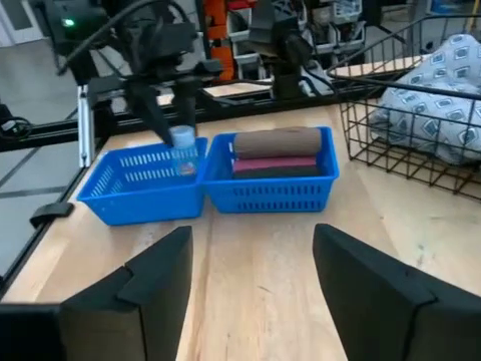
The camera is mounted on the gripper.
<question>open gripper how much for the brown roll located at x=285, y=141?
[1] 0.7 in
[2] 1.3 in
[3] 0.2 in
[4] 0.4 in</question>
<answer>2</answer>
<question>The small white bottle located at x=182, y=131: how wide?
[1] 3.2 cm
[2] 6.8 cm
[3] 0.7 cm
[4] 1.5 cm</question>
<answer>1</answer>
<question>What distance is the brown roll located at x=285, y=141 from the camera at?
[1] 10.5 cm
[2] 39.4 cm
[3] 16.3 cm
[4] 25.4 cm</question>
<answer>2</answer>
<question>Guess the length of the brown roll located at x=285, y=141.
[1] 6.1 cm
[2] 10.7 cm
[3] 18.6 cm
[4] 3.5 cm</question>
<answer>2</answer>
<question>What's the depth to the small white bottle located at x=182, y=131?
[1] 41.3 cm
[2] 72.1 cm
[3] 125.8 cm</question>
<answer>1</answer>
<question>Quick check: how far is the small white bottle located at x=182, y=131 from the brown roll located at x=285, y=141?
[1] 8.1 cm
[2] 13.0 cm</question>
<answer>2</answer>
